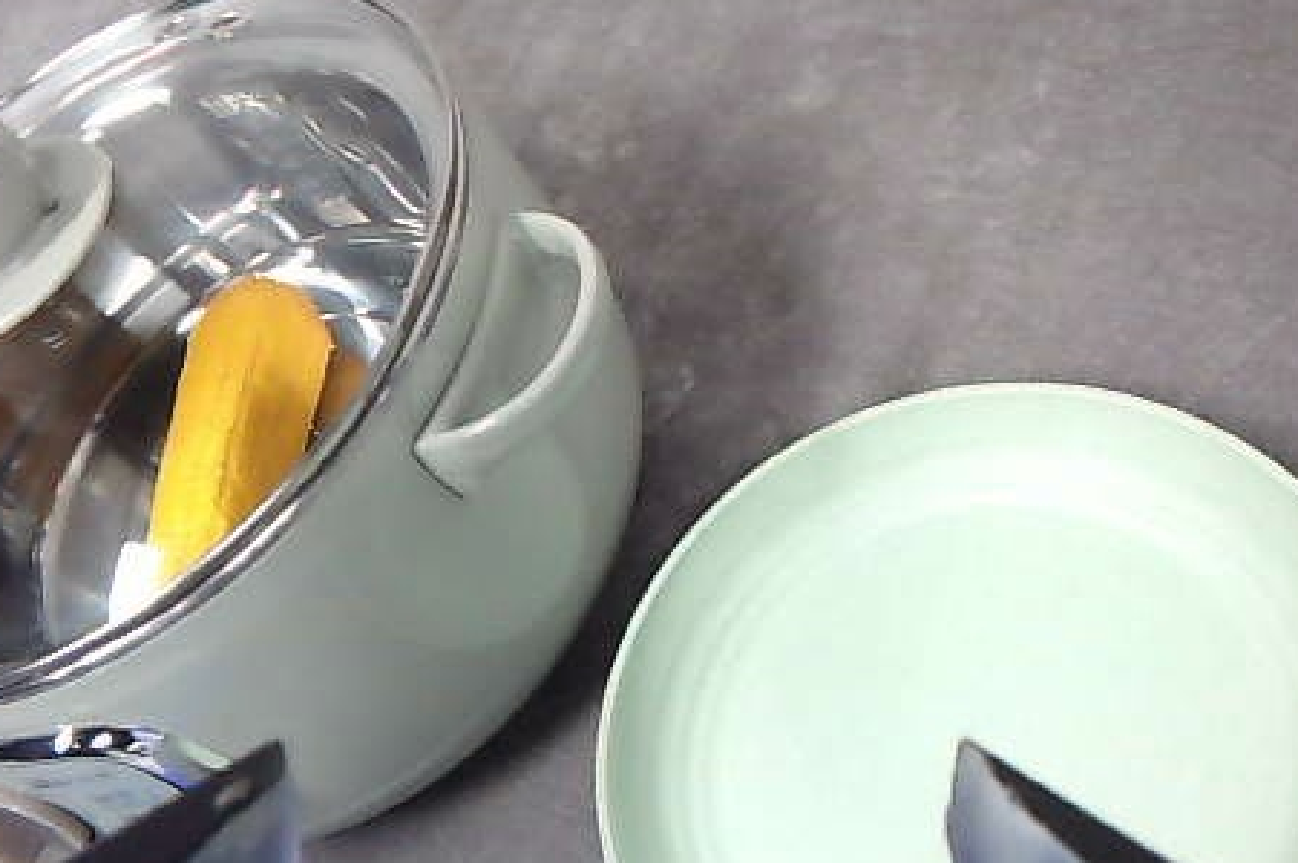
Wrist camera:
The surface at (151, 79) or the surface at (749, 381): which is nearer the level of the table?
The surface at (749, 381)

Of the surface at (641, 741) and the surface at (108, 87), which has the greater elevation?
The surface at (108, 87)

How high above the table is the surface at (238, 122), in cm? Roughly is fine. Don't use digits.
Ten centimetres

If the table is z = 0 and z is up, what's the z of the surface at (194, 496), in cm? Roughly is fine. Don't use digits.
Ten centimetres

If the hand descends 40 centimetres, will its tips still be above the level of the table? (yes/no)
No

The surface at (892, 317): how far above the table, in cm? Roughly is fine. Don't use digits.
Zero centimetres

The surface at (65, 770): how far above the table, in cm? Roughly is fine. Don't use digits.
Eleven centimetres

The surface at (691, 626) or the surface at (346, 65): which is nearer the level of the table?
The surface at (691, 626)

